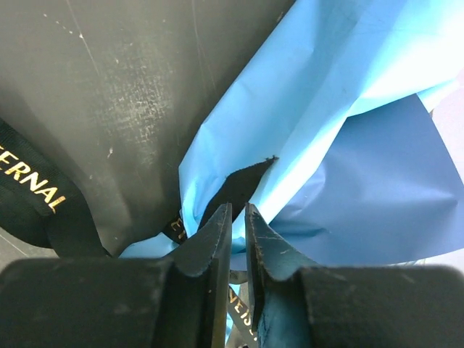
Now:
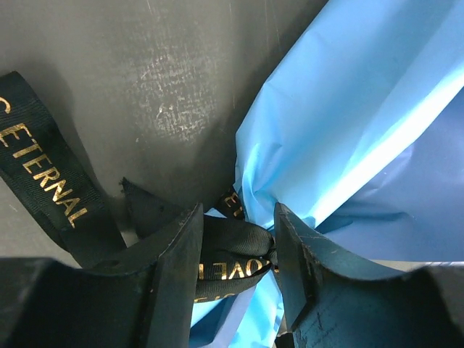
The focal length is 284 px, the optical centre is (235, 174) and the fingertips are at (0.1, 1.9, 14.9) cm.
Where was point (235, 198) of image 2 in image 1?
[179, 223]
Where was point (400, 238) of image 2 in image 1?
[321, 250]
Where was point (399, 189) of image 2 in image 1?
[317, 209]
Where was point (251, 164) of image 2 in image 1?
[192, 193]
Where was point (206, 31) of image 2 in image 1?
[148, 85]
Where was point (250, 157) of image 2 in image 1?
[191, 187]
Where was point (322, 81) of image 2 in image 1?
[245, 124]
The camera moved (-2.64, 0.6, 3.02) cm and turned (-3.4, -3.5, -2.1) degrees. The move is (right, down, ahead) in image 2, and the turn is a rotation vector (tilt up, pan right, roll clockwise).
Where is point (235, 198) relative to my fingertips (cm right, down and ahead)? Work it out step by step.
In image 1: (179, 223)
Lens distortion: small
With the camera's turn undone = (179, 223) rotated by (3.4, 3.5, 2.1) degrees = (196, 204)
Parallax in x = 196 - 235 = -39 px
Pixels from centre = 196 - 235 = -39 px
Depth = (focal length * move right - pixels from centre * move ahead) / parallax = (284 * (-2.64) - (-39) * 3.02) / (-39) = (-749.76 - (-117.78)) / (-39) = -631.98 / (-39) = 16.2 cm
Right of the camera = (x - centre x) * depth / focal length = (235 - 235) * 16.2 / 284 = 0.0 cm
Down from the camera = (y - centre y) * depth / focal length = (198 - 174) * 16.2 / 284 = 1.4 cm
Offset = (right, down, depth) - fingertips = (0.0, 1.4, 16.2) - (0.1, 1.9, 14.9) = (-0.1, -0.5, 1.3) cm
Between the fingers? maybe
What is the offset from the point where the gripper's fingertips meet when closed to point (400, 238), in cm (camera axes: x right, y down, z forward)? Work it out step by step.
In image 1: (321, 250)
Lens distortion: small
With the camera's turn undone = (321, 250) rotated by (3.4, 3.5, 2.1) degrees = (336, 237)
Parallax in x = 336 - 400 = -64 px
Pixels from centre = 336 - 235 = 101 px
Depth = (focal length * move right - pixels from centre * move ahead) / parallax = (284 * (-2.64) - 101 * 3.02) / (-64) = (-749.76 - 305.02) / (-64) = -1054.78 / (-64) = 16.5 cm
Right of the camera = (x - centre x) * depth / focal length = (400 - 235) * 16.5 / 284 = 9.6 cm
Down from the camera = (y - centre y) * depth / focal length = (238 - 174) * 16.5 / 284 = 3.7 cm
Offset = (right, down, depth) - fingertips = (9.6, 3.7, 16.5) - (0.1, 1.9, 14.9) = (9.5, 1.8, 1.6) cm
Between the fingers? no
